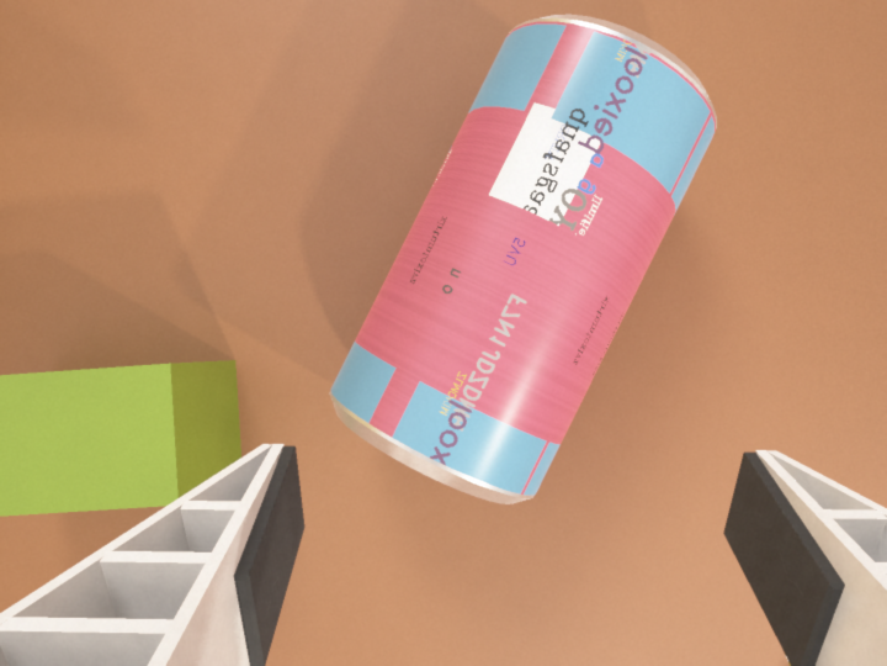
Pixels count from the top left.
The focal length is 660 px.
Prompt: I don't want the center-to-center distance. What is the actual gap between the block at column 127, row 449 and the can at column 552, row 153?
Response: 40 mm

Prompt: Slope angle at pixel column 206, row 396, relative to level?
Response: 90 deg

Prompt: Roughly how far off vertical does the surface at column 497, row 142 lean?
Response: 55 deg

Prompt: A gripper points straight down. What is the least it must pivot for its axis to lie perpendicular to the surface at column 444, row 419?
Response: 2 deg

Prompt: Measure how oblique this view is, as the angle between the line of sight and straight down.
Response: 3 deg

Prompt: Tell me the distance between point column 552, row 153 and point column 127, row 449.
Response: 136 mm

